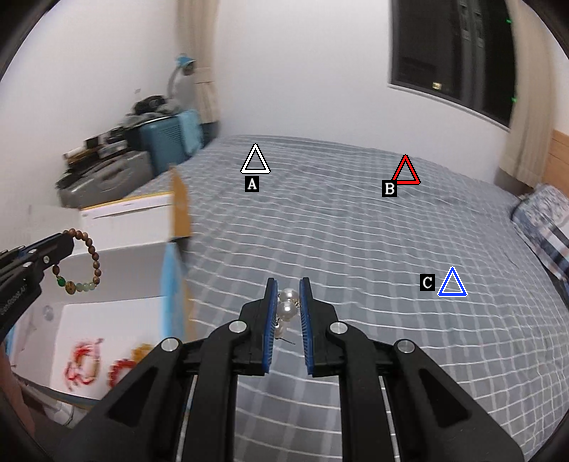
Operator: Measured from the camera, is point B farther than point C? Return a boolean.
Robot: True
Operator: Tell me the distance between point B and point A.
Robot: 691 mm
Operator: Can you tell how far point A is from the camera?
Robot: 953 mm
